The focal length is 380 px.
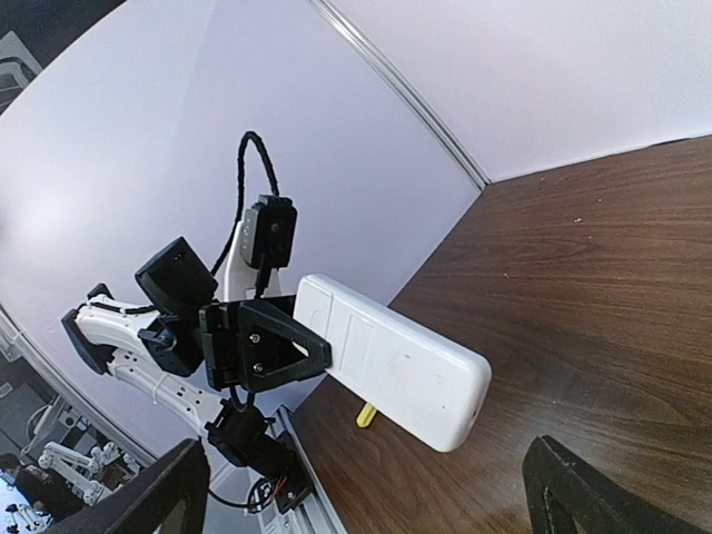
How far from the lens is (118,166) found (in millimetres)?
641

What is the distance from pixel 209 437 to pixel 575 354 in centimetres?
49.2

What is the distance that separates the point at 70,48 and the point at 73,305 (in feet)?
1.892

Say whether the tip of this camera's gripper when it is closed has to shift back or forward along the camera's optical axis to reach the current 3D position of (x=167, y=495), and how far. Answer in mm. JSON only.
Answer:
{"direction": "back", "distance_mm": 24}

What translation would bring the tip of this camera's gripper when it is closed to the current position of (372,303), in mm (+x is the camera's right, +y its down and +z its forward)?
(4, -33, 118)

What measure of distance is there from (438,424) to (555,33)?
62.5cm

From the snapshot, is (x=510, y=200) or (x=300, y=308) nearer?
(x=300, y=308)

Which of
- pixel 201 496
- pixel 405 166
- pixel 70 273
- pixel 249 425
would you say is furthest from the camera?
pixel 405 166

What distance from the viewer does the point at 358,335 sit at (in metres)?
0.203

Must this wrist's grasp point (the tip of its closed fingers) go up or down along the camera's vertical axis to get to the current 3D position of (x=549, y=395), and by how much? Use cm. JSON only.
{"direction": "down", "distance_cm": 7.6}

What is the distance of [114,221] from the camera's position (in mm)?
641

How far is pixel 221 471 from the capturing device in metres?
0.693

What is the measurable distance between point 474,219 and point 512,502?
615mm

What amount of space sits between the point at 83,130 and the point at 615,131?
1033 mm

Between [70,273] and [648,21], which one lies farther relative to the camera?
[70,273]

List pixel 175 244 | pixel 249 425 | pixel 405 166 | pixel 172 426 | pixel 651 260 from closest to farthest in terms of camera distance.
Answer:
pixel 175 244 < pixel 651 260 < pixel 249 425 < pixel 172 426 < pixel 405 166

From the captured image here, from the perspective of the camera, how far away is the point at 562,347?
1.188ft

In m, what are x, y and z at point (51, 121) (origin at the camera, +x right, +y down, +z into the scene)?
(-0.660, -0.304, 0.576)

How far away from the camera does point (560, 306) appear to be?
41.0 centimetres

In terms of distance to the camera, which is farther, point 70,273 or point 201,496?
point 70,273

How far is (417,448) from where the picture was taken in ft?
1.335

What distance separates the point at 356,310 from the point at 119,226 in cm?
65.9

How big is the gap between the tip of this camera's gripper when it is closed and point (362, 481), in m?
0.398

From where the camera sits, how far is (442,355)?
16.6cm

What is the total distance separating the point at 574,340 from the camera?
1.161 ft

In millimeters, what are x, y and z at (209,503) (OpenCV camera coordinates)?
(-313, 494, 631)

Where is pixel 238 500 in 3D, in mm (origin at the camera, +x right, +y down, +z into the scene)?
(-223, 429, 571)
